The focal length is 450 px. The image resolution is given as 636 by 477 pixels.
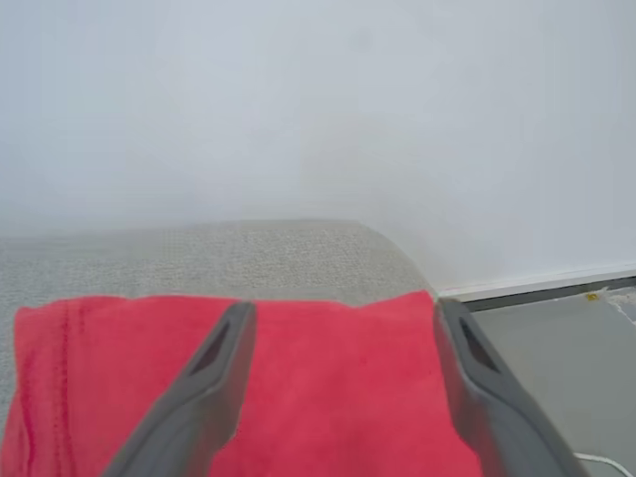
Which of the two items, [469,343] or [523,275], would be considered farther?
[523,275]

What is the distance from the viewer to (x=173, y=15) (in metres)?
0.41

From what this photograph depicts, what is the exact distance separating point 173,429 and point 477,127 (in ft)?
1.80

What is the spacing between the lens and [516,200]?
0.63 m

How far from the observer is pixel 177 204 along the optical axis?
1.657 feet

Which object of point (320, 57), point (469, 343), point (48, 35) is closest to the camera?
point (469, 343)

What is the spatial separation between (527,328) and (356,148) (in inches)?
20.89

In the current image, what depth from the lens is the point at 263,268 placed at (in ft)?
1.14

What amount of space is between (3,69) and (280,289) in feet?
0.96

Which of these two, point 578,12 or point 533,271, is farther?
point 533,271

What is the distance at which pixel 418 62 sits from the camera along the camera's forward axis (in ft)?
1.60

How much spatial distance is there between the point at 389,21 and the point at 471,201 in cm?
26.3

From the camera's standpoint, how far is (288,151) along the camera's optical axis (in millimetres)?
505

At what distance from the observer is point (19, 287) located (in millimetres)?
287

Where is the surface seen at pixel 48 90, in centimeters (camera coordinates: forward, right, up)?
(41.4, -22.7, 12.3)

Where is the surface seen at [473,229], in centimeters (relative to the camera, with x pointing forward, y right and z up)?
(64.5, 22.8, 1.4)

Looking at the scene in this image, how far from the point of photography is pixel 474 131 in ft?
1.81
